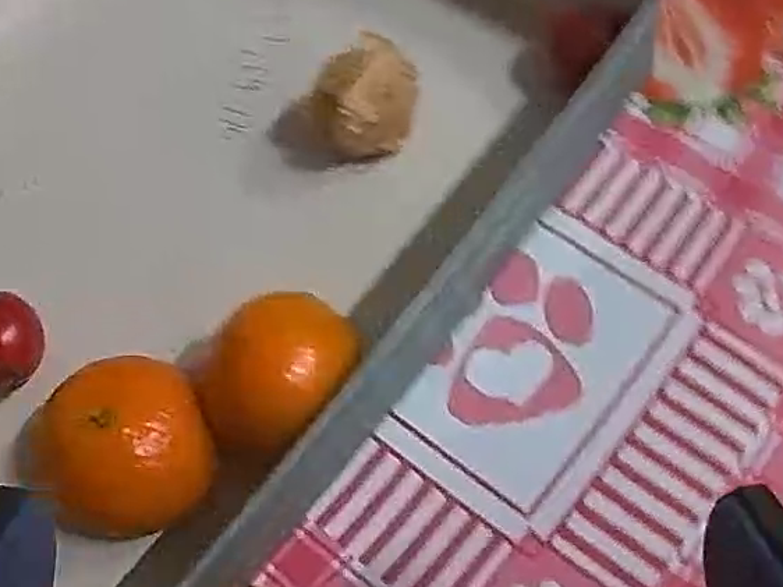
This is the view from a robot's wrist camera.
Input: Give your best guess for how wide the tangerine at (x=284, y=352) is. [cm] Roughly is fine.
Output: 4
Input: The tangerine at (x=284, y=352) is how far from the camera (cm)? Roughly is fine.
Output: 17
